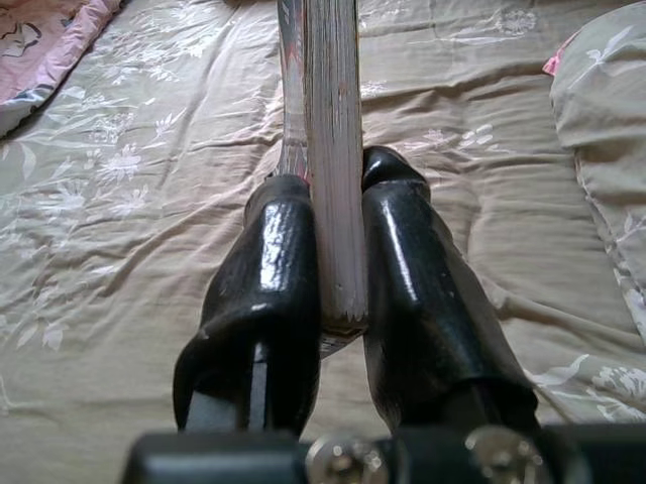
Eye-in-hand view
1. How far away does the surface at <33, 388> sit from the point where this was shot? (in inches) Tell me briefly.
The distance between the lens and the surface at <33, 388> is 17.4 in.
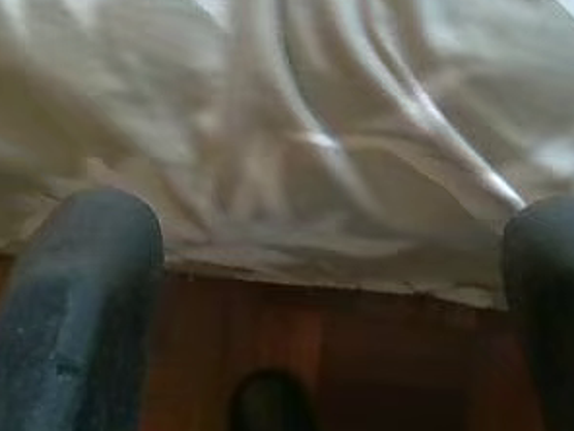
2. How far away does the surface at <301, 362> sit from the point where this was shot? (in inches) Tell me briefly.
The distance between the lens and the surface at <301, 362> is 26.7 in.
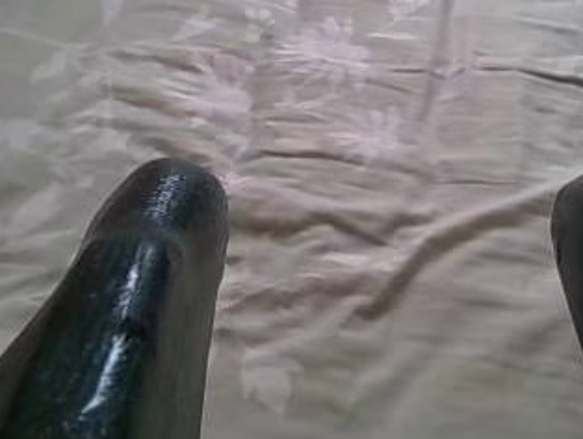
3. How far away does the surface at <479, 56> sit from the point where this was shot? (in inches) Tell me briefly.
The distance between the lens and the surface at <479, 56> is 24.0 in.
